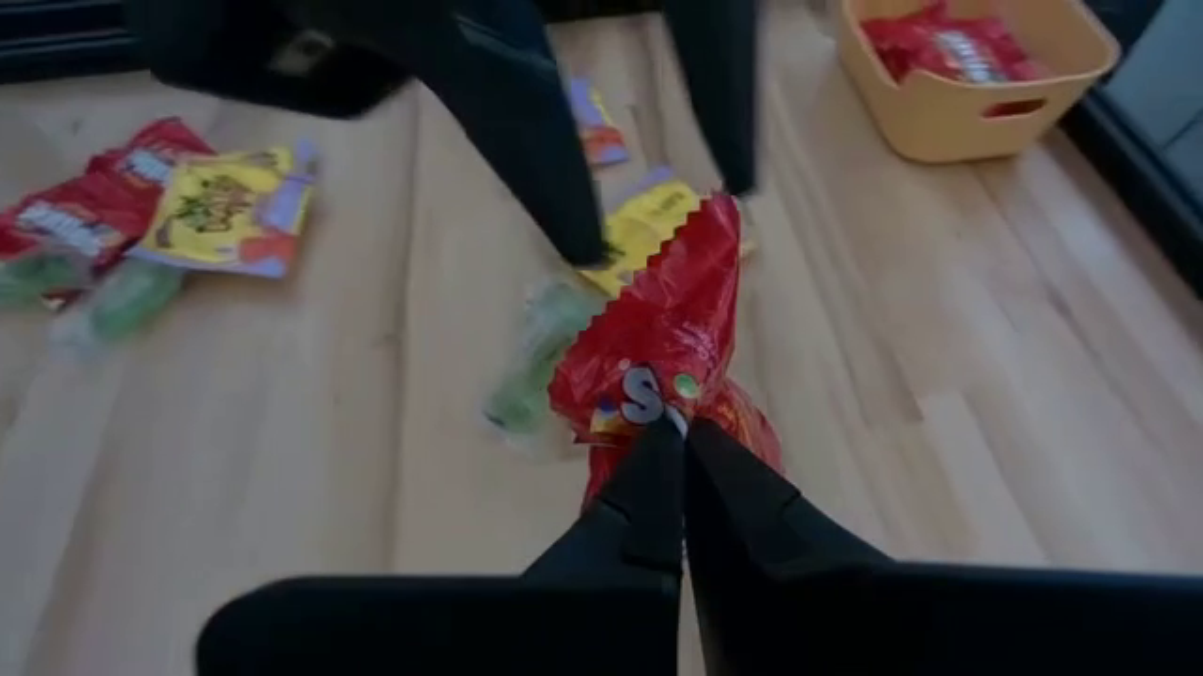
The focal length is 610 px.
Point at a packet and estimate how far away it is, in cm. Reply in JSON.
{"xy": [228, 222], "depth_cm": 32.0}
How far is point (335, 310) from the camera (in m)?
0.311
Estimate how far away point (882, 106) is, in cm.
34.9
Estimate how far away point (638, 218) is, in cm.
32.8
